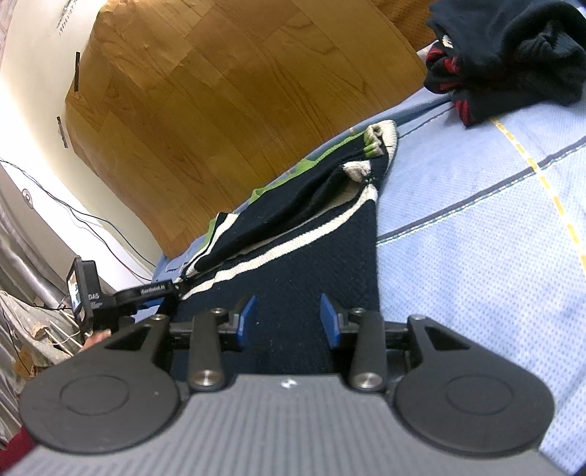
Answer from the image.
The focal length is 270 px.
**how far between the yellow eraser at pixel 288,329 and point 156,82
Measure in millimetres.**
Can't see any yellow eraser

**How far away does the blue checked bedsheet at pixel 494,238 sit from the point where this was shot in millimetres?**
118

